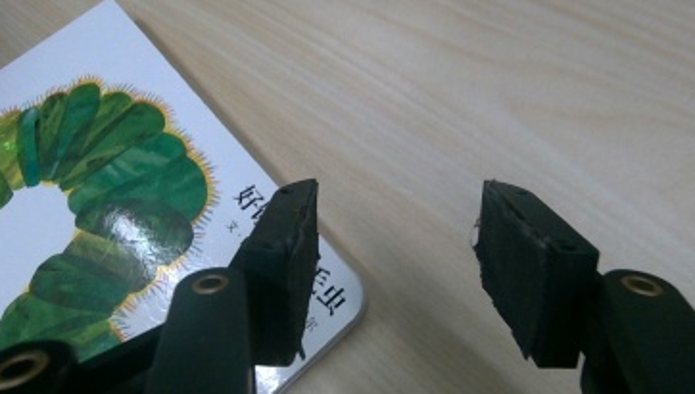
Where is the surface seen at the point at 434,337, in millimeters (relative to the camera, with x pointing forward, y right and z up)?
(127, 27, -43)

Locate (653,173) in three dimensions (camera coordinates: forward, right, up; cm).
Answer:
(13.5, 10.3, 0.8)

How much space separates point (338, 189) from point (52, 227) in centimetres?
10.2

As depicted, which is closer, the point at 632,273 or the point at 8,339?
the point at 632,273

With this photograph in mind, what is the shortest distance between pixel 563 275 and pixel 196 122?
0.440 feet

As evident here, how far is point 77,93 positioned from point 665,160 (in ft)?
0.727

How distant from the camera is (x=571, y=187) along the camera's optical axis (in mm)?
138

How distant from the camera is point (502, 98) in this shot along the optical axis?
0.154 meters

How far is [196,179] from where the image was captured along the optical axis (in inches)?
5.82

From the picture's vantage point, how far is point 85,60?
177 mm

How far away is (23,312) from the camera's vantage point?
0.140 metres

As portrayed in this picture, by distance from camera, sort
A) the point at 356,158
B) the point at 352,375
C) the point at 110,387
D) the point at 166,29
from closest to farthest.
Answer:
the point at 110,387 < the point at 352,375 < the point at 356,158 < the point at 166,29

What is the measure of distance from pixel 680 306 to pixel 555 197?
8.1cm

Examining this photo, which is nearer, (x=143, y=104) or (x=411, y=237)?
(x=411, y=237)

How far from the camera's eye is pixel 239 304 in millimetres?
64

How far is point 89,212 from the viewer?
149mm

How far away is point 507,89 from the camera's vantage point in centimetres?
15.5

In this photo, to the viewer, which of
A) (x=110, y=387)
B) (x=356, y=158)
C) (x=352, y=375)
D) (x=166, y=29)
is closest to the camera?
(x=110, y=387)

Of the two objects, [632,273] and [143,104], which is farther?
[143,104]

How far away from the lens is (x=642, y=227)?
0.129 m

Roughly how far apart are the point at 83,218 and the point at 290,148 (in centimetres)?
7.7

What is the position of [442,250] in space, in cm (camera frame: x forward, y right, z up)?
(13.7, 3.1, -1.8)

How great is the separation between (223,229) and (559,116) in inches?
4.92
